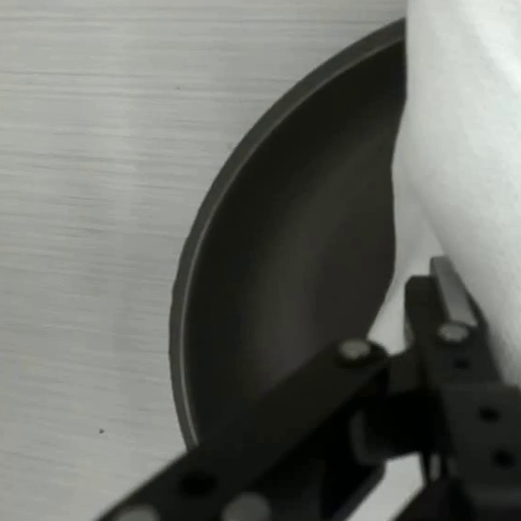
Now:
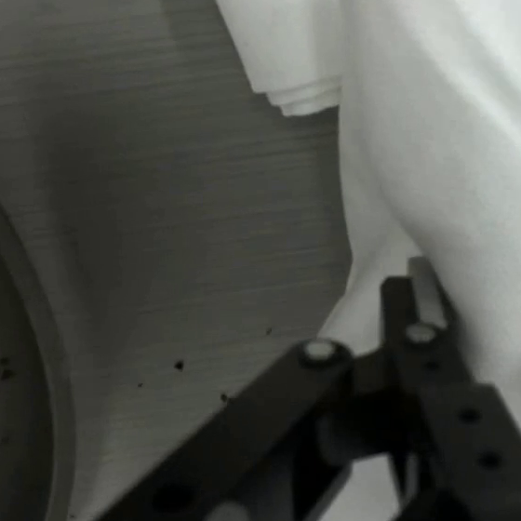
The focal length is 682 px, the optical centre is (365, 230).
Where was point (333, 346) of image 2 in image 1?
on the gripper
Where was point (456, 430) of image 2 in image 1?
on the gripper
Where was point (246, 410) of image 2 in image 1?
on the gripper
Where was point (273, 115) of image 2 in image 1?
out of view
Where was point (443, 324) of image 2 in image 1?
on the gripper
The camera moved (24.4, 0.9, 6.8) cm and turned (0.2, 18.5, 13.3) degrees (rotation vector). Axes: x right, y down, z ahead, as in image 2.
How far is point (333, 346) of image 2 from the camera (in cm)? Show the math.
Same point in image 1: it moves with the camera, so can't triangulate
Estimated depth ≈ 12.0 cm
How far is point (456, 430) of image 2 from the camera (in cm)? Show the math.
Same point in image 1: it moves with the camera, so can't triangulate
Estimated depth ≈ 9.4 cm
